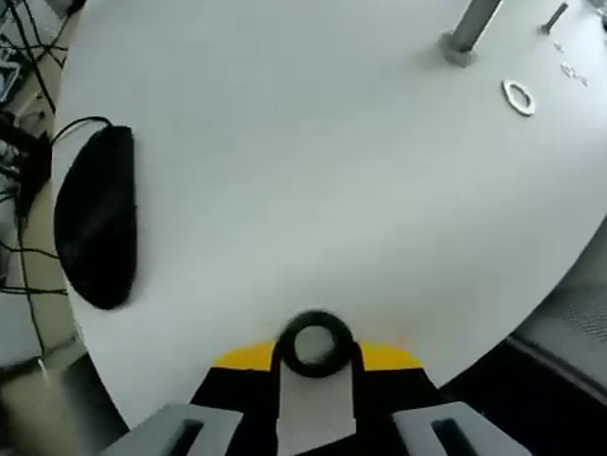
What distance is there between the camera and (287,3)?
161 millimetres

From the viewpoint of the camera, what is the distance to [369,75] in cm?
14.6

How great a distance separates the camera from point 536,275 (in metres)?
0.123

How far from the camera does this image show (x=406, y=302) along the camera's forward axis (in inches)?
4.96

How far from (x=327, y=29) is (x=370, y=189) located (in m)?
0.125

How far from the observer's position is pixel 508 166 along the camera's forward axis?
134 millimetres

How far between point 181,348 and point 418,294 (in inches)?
5.15

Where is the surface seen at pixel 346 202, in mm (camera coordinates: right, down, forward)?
(22, -13, 135)

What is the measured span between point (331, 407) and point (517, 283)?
0.132 meters

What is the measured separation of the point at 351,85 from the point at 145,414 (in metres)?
0.249

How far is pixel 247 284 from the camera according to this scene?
13.1 cm

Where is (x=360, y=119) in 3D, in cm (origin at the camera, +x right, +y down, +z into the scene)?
(3.2, -6.2, 14.1)

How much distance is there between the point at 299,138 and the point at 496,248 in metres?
0.130

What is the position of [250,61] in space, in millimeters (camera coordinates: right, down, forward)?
(-36, -110, 151)

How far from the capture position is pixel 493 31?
0.154 meters

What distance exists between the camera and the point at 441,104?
0.142m

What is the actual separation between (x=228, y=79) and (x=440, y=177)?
5.65 inches

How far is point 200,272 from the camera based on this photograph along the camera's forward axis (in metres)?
0.133
